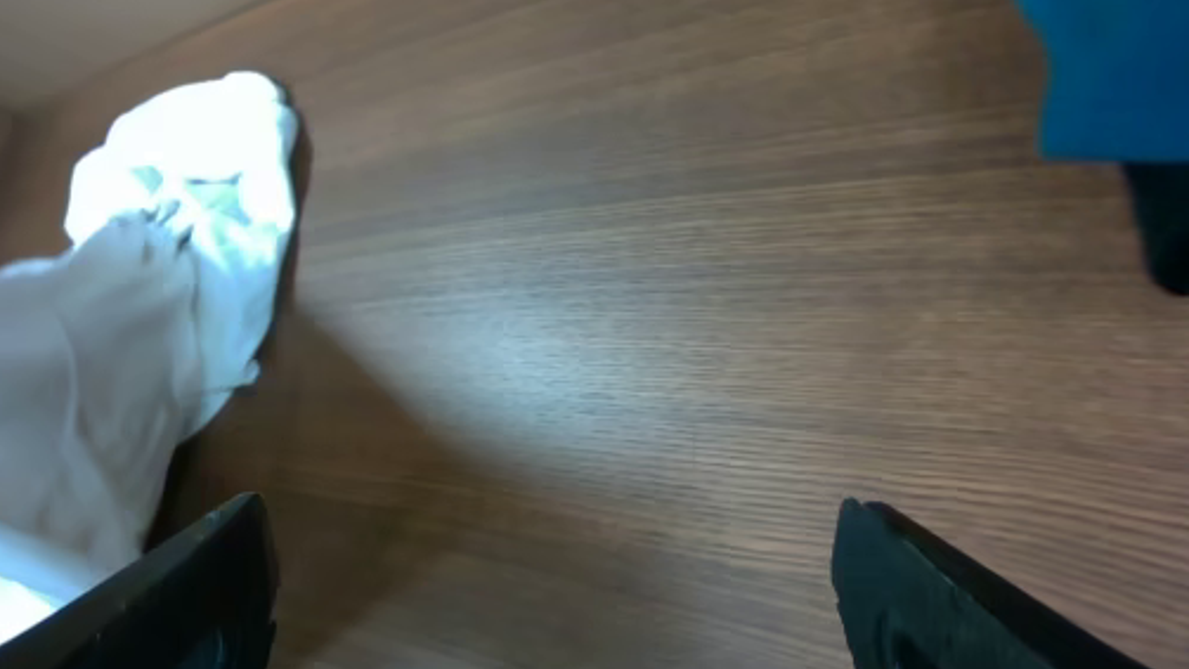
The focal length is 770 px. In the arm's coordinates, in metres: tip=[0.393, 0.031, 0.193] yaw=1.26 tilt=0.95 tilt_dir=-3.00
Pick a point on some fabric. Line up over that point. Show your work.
Fabric: at (24, 377)
Spot straight below the gripper: (894, 558)
Error right in the image ≈ -0.344 m
Error up in the image ≈ 0.076 m
Image right, in the arm's axes = (cos(yaw), sin(yaw)) = (cos(1.26), sin(1.26)) = (0.306, 0.952)
Image up, in the arm's axes = (-sin(yaw), cos(yaw)) = (-0.952, 0.306)
Move = error right * image right + error up * image up = -0.344 * (0.306, 0.952) + 0.076 * (-0.952, 0.306) = (-0.178, -0.304) m
Goal = tip + move = (0.393, 0.031) + (-0.178, -0.304) = (0.215, -0.273) m
Length of the move = sqrt((-0.178)^2 + (-0.304)^2) = 0.352 m
Lined up already (within 0.02 m)? 0.352 >= 0.02, so no
